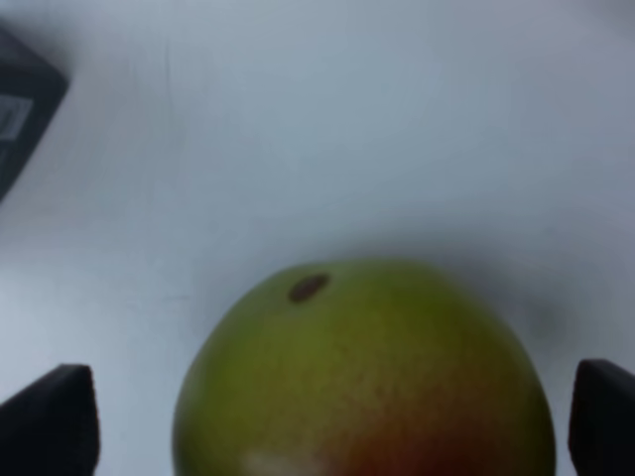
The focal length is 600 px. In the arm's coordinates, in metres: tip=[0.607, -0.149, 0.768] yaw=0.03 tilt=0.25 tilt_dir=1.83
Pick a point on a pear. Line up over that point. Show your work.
Pear: at (364, 367)
Spot straight below the gripper: (341, 394)
Error right in the picture ~ 0.004 m
Error up in the picture ~ 0.014 m
Picture right, in the arm's axes = (cos(yaw), sin(yaw)) = (cos(0.03), sin(0.03)) = (1.000, 0.030)
Picture up, in the arm's axes = (-sin(yaw), cos(yaw)) = (-0.030, 1.000)
Move = error right * picture right + error up * picture up = 0.004 * (1.000, 0.030) + 0.014 * (-0.030, 1.000) = (0.004, 0.014) m
Target = tip + move = (0.607, -0.149) + (0.004, 0.014) = (0.611, -0.135) m
Distance to move = sqrt(0.004**2 + 0.014**2) = 0.015 m
Lined up before moving (within 0.02 m)? 0.015 < 0.02, so yes
